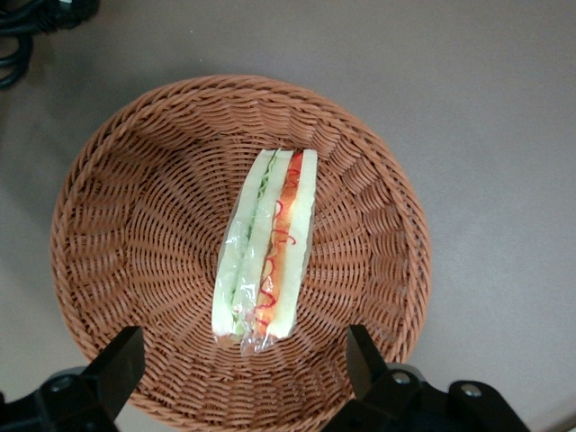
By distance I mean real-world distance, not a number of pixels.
the spot at (421, 22) to the spot at (100, 145) straight line:
10 inches
the spot at (152, 350) depth estimate:
12 inches
estimated depth of the spot at (337, 118):
9 inches
camera-to-spot at (202, 38) distance:
11 inches
the spot at (421, 22) camera range:
11 inches
Euclidean distance the spot at (152, 350) to the spot at (192, 281):
3 inches
farthest of the spot at (100, 145) and the spot at (192, 281):
the spot at (192, 281)
